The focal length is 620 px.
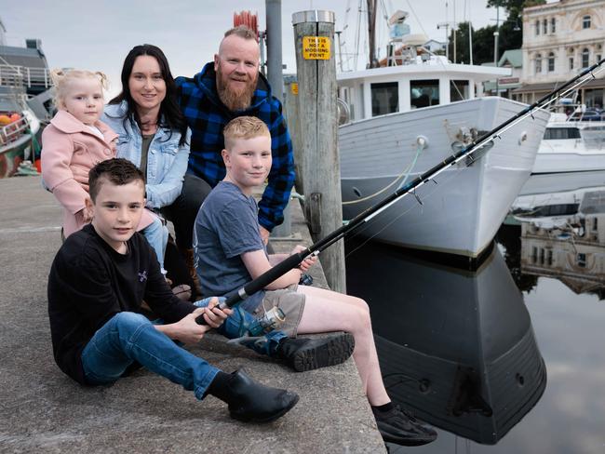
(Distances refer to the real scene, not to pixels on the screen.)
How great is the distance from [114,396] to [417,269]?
297 inches

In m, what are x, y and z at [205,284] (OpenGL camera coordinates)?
(-0.48, -0.28, -3.04)

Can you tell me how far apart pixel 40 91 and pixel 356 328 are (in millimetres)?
32127

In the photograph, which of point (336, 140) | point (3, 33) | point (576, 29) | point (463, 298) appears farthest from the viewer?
point (576, 29)

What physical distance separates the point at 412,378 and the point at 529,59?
5969 centimetres

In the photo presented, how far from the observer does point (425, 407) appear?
514 centimetres

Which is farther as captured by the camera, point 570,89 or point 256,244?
point 570,89

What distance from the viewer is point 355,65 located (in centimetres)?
1326

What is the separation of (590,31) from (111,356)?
61317 millimetres

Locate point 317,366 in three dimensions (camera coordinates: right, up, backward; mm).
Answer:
(71, -643, -2861)

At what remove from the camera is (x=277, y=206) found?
13.7 ft

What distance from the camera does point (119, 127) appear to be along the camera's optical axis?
3.65m

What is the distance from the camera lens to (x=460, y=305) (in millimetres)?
7902

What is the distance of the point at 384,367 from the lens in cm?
596

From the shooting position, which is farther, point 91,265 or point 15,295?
point 15,295

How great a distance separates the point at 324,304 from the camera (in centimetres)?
302

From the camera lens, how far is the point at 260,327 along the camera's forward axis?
2.92 meters

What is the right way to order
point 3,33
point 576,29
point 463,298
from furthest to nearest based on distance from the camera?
point 576,29 > point 3,33 > point 463,298

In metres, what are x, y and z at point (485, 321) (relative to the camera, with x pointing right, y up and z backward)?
(2.16, -1.11, -7.30)

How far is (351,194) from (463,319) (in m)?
3.95

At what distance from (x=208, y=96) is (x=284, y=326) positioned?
1637 millimetres

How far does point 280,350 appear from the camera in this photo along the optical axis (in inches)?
113

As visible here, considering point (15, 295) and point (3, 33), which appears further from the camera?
point (3, 33)
